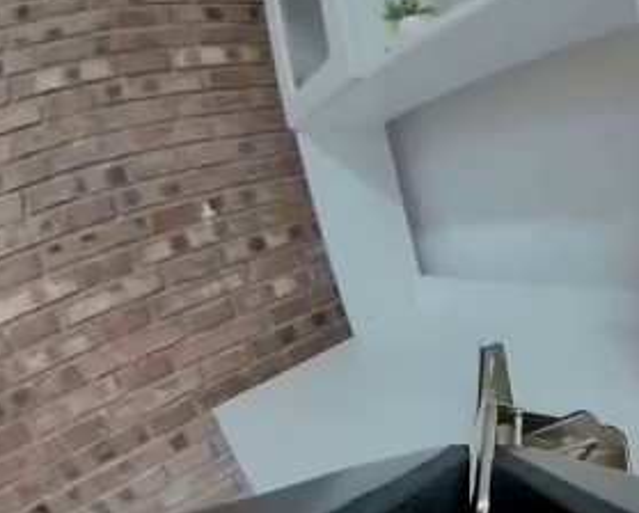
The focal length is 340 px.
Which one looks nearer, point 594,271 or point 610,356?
point 610,356

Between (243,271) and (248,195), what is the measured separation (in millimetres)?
176

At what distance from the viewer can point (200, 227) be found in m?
0.825

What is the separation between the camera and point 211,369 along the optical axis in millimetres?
828

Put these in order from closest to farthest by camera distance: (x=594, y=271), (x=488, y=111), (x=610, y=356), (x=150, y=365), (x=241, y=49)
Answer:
(x=610, y=356), (x=594, y=271), (x=488, y=111), (x=150, y=365), (x=241, y=49)

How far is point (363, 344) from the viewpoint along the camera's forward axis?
0.774 m

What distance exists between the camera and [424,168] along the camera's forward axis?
2.880 feet

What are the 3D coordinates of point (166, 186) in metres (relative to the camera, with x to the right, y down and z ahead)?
(-0.337, -0.149, 0.793)

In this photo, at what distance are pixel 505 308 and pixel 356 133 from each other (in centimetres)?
53.7

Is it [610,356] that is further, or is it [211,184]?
[211,184]

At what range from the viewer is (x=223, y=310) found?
0.844m

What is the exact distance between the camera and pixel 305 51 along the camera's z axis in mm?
654

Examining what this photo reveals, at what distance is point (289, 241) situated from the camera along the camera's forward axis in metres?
0.912

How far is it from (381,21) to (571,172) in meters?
0.443

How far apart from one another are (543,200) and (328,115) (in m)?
0.477

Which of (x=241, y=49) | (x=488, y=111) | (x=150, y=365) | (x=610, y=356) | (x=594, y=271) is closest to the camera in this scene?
(x=610, y=356)

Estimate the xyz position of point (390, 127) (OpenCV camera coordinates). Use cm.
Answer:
(18.2, -36.9, 95.3)

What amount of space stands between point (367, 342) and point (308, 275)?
0.815 ft

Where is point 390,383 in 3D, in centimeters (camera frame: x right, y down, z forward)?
(11.1, 21.8, 56.7)

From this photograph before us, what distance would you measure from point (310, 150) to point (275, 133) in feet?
0.516

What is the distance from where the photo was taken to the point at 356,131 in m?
0.830

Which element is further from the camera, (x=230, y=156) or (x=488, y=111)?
(x=230, y=156)

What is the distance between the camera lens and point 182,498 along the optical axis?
30.56 inches
